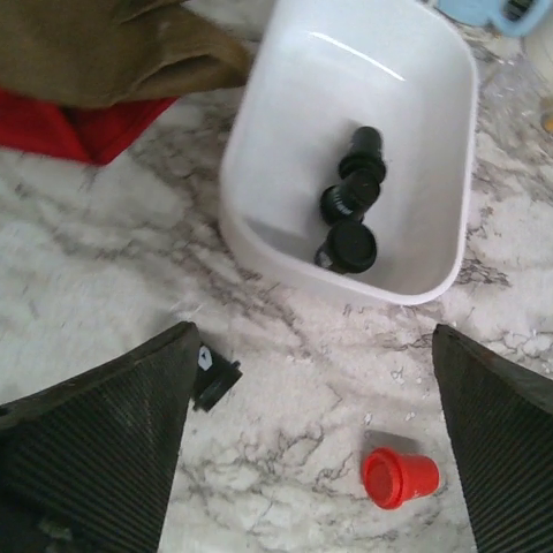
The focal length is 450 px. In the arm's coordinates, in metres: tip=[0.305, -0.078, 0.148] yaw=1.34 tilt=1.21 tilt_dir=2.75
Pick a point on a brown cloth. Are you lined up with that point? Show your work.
Brown cloth: pixel (63, 52)
Where the gripper would land if it went straight down: (223, 368)
Error right in the picture: about -0.110 m
Error up in the picture: about 0.178 m
Picture right, in the arm's axes = (cos(yaw), sin(yaw)) = (cos(1.34), sin(1.34)) = (0.229, 0.973)
Picture up, in the arm's axes = (-sin(yaw), cos(yaw)) = (-0.973, 0.229)
Move = error right * picture right + error up * picture up = -0.110 * (0.229, 0.973) + 0.178 * (-0.973, 0.229) = (-0.198, -0.066) m
Goal = tip + move = (0.305, -0.078) + (-0.198, -0.066) = (0.107, -0.144) m
Length of the move = sqrt((-0.198)^2 + (-0.066)^2) = 0.209 m
Lined up (within 0.02 m)? 0.209 >= 0.02, so no
